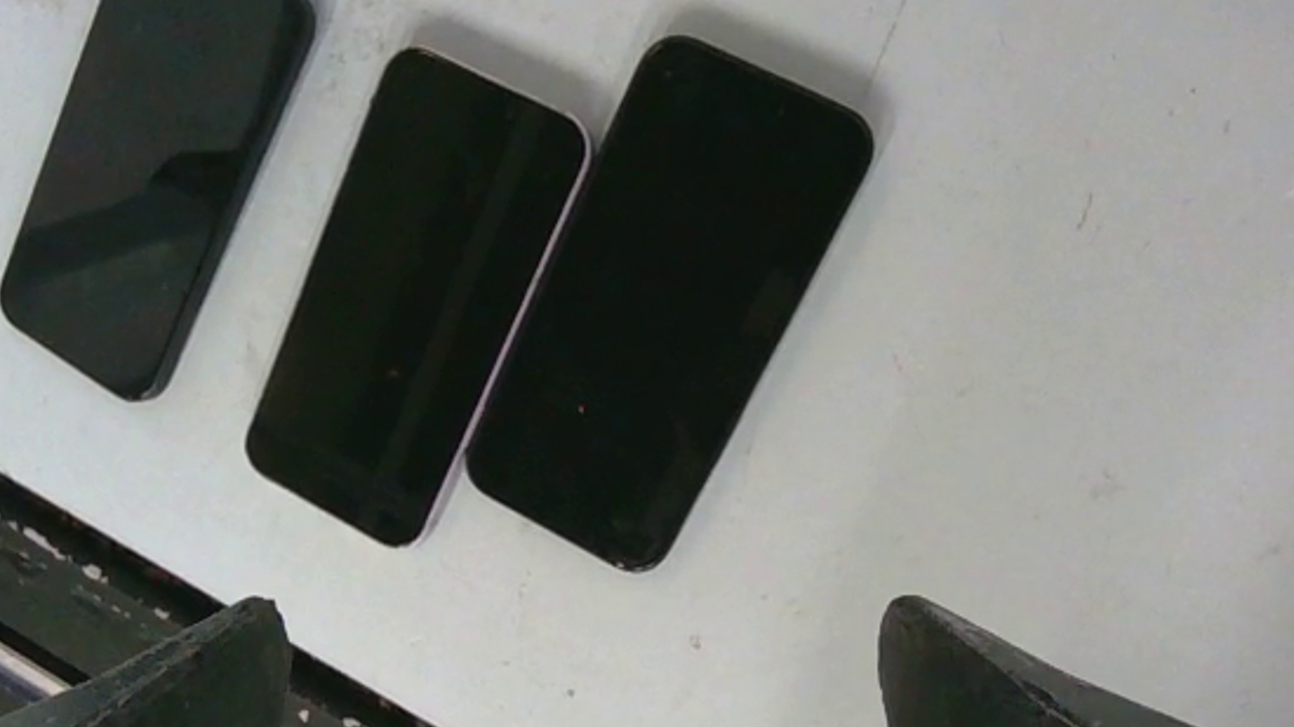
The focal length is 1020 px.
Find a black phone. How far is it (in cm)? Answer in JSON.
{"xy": [737, 156], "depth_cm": 28.3}
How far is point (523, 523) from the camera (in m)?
0.326
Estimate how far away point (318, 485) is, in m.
0.334
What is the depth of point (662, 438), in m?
0.303
